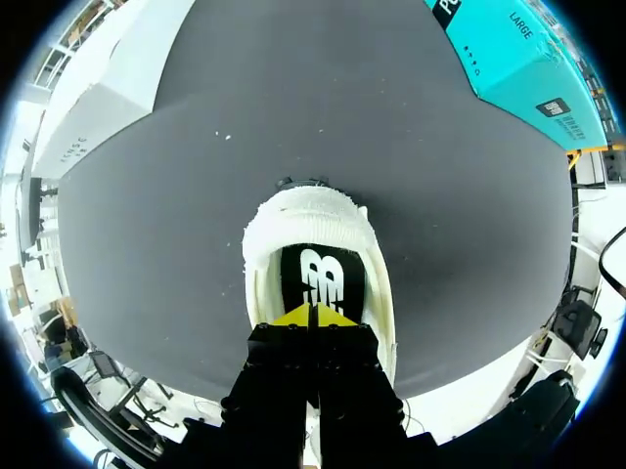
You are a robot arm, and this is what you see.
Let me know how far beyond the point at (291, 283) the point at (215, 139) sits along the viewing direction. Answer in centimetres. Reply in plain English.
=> The gap is 4.7 centimeters.
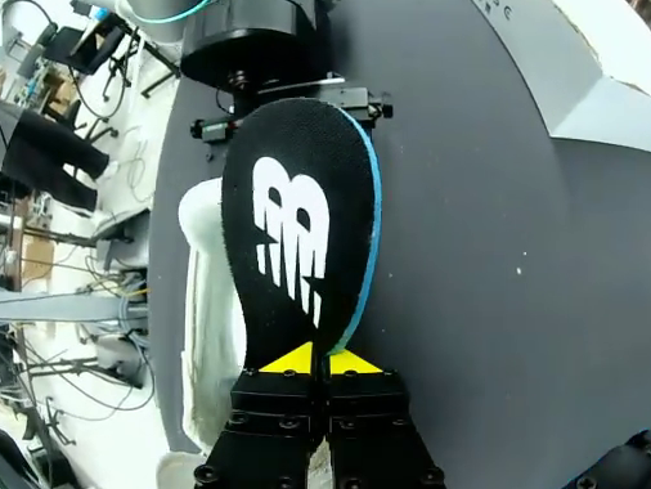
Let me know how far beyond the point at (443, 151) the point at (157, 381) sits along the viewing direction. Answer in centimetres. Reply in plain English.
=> The gap is 3.8 centimeters.
